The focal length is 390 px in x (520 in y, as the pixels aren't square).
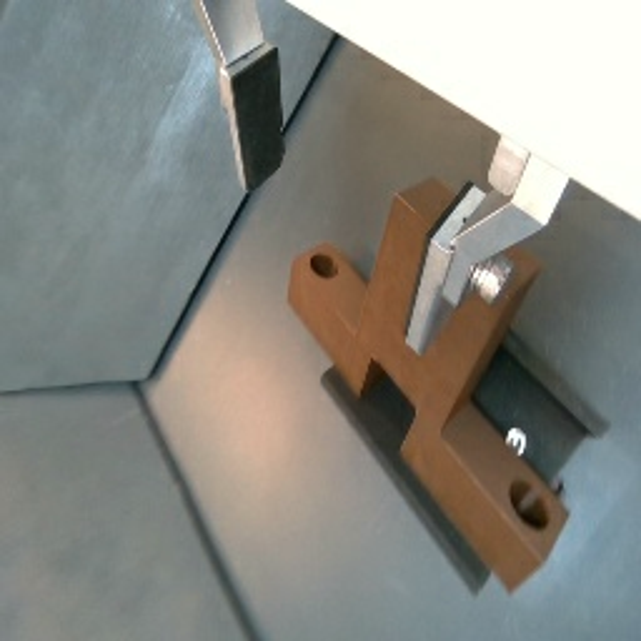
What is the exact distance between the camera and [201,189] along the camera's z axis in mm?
329

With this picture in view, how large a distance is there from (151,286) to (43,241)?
0.089 metres

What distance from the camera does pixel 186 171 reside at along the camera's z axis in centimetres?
32.4

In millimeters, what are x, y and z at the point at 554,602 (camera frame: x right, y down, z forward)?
(127, 112, 204)

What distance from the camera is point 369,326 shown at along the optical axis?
0.702 ft

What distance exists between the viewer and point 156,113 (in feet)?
1.025

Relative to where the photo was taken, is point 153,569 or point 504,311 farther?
point 153,569

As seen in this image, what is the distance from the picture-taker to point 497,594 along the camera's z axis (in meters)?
0.217

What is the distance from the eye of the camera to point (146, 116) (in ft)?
1.025

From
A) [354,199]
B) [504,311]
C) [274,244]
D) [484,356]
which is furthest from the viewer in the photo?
[274,244]

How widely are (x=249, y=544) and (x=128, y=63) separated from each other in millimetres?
294

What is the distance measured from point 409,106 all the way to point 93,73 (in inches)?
9.54

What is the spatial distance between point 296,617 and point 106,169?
0.298 m

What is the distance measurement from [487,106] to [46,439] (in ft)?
1.274

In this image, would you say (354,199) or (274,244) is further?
(274,244)

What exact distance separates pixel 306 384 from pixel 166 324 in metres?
0.145

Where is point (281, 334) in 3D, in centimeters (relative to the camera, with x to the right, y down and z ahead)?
(-2.5, 0.8, 30.7)

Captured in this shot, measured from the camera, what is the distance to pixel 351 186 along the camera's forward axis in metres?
0.294

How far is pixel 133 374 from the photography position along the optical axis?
35.8 centimetres

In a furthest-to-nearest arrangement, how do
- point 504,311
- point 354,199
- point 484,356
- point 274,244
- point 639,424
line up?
point 274,244 → point 354,199 → point 639,424 → point 484,356 → point 504,311

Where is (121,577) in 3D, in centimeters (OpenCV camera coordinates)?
(-14.3, 14.4, 28.8)

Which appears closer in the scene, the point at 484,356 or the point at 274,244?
the point at 484,356

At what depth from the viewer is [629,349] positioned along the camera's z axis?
0.667 feet
